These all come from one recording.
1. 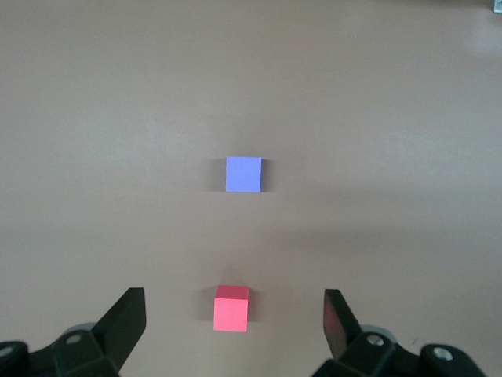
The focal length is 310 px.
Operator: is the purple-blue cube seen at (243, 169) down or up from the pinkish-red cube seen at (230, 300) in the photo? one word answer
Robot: up
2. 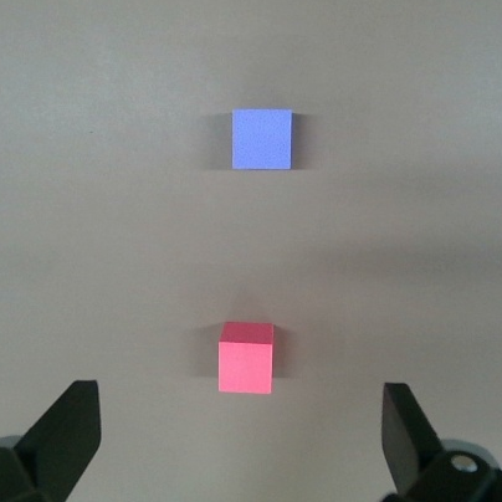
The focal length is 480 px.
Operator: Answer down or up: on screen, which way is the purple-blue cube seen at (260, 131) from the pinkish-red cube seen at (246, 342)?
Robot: up
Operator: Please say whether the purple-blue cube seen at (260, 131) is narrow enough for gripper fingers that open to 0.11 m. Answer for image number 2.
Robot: yes
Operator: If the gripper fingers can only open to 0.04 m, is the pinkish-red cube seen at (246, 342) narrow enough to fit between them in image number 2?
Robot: no
